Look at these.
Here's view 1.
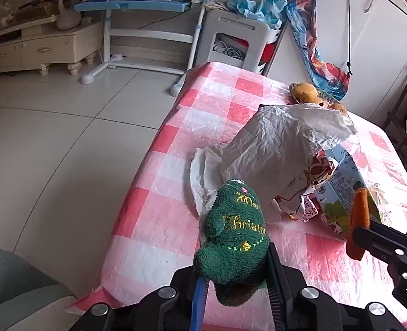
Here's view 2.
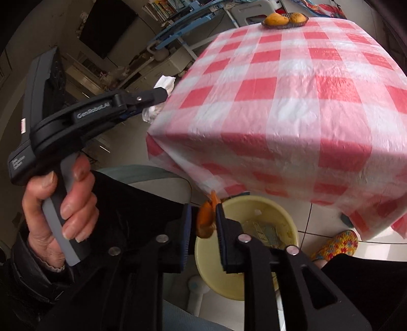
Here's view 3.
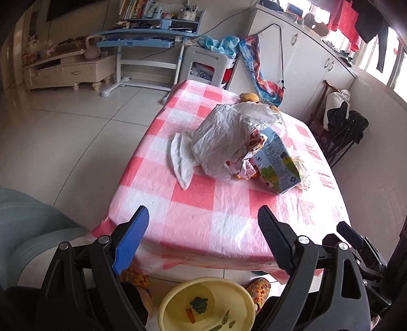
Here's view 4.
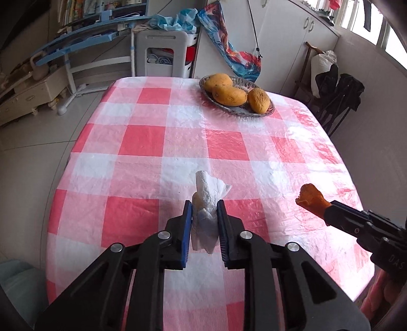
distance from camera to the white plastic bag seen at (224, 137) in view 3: 23.0 cm
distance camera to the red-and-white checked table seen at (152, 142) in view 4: 18.9 cm
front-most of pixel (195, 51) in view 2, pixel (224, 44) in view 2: pixel (224, 44) in view 2
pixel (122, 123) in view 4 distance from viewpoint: 19.8 cm
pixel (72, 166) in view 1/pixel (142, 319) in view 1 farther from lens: pixel (72, 166) in view 1
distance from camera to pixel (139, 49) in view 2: 150.6 cm
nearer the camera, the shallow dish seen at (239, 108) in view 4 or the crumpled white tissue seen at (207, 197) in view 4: the crumpled white tissue
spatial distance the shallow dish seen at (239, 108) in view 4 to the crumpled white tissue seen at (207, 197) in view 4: 19.7 cm
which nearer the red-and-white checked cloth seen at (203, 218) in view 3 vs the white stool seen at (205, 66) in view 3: the red-and-white checked cloth
